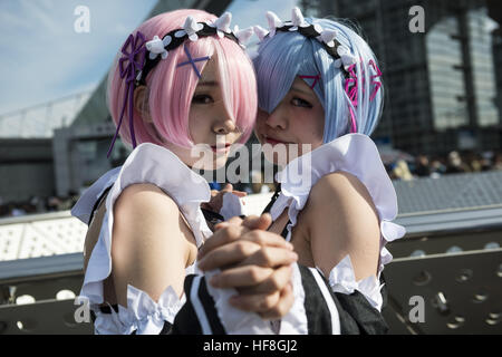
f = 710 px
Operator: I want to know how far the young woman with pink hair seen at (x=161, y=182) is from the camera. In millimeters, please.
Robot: 1058 mm
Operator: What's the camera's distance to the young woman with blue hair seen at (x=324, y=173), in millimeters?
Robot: 1095 mm
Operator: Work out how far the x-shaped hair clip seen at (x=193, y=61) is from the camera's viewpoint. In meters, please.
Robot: 1.155 m
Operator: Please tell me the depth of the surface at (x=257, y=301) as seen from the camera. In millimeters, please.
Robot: 805 mm
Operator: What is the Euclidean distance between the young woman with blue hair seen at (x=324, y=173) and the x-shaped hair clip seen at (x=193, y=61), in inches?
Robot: 11.0 in
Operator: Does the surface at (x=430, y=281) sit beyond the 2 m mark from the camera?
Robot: no
